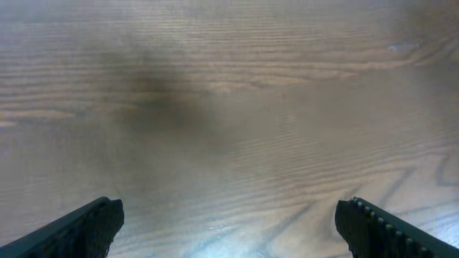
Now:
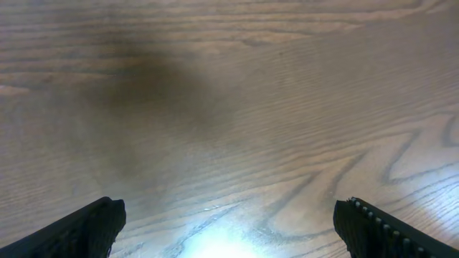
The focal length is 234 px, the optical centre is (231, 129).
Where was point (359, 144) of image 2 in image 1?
[354, 178]
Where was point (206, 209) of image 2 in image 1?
[210, 228]
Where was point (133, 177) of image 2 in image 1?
[150, 193]
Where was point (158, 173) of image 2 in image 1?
[171, 192]
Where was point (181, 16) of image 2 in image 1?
[200, 61]
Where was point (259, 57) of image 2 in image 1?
[264, 97]
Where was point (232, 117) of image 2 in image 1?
[238, 146]
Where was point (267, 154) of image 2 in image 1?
[268, 181]
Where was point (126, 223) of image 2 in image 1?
[140, 234]
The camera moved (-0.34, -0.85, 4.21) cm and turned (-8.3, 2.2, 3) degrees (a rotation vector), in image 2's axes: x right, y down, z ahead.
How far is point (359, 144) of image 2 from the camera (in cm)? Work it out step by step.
In image 1: (354, 178)
Lens distortion: small
With the camera's turn undone = (354, 178) rotated by (8.3, -2.2, -3) degrees = (342, 137)
Disparity in x = 342 - 359 = -17 px
Pixels from centre = 342 - 231 = 111 px
Depth = (focal length × move right - pixels from centre × move ahead) / disparity = (234 × (-0.34) - 111 × 4.21) / (-17) = (-79.56 - 467.31) / (-17) = -546.87 / (-17) = 32.2 cm
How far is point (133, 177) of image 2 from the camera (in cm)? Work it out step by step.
In image 1: (150, 193)
Lens distortion: small
With the camera's turn undone = (150, 193) rotated by (8.3, -2.2, -3) degrees = (145, 163)
Disparity in y = 163 - 177 = -14 px
Pixels from centre = 163 - 129 = 34 px
Depth = (focal length × move down - pixels from centre × move ahead) / disparity = (234 × (-0.85) - 34 × 4.21) / (-14) = (-198.9 - 143.14) / (-14) = -342.04 / (-14) = 24.4 cm
